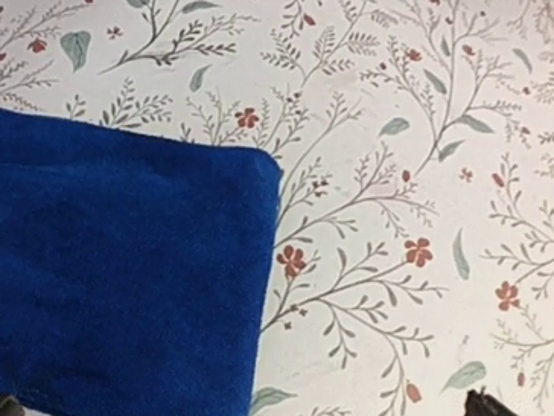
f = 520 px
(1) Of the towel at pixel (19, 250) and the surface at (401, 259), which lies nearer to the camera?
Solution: towel at pixel (19, 250)
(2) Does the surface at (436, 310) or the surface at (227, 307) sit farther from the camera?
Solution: surface at (436, 310)
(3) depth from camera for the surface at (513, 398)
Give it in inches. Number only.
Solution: 10.0
